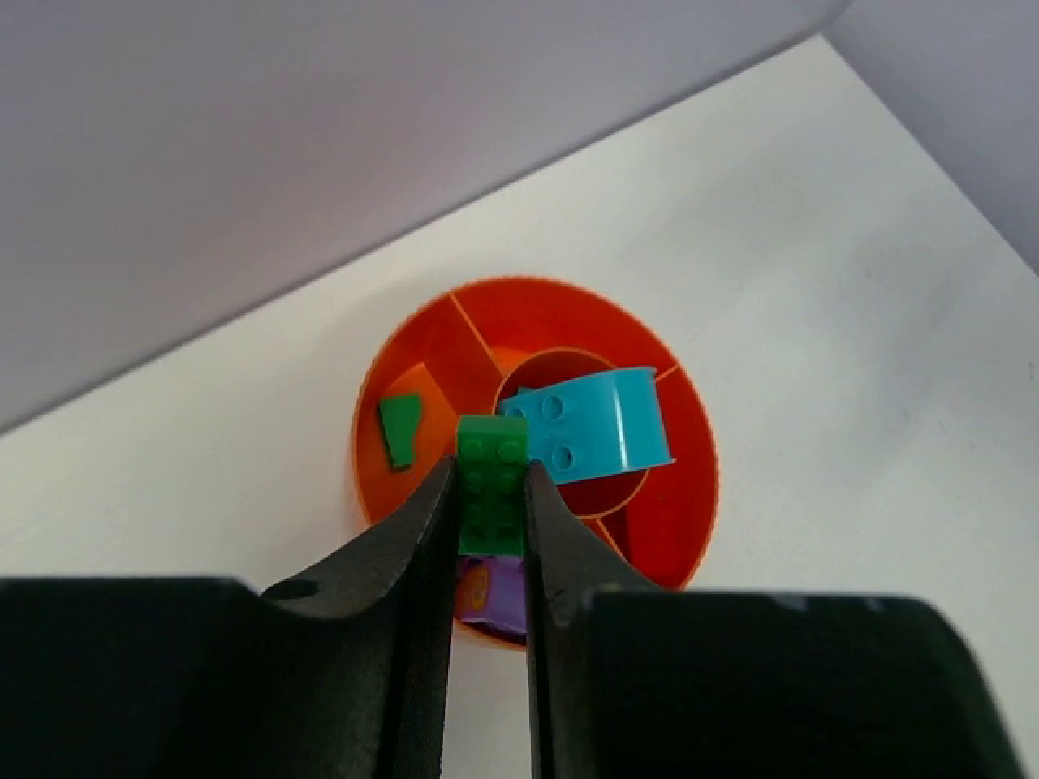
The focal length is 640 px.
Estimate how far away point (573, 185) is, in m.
0.43
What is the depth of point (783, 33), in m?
0.56
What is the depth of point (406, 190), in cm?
33.2
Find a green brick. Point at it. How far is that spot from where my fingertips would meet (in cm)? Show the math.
Where the fingertips would meet: pixel (491, 469), depth ≈ 14.9 cm
Green brick: pixel (492, 442), depth ≈ 13.8 cm
Ahead = object depth - fingertip depth = 13.8 - 14.9 = -1.1 cm
Right of the fingertips ≈ 0.1 cm
Down from the fingertips ≈ -0.7 cm
Distance = sqrt(ahead^2 + right^2 + down^2) = sqrt((-1.1)^2 + 0.1^2 + (-0.7)^2) = 1.3 cm
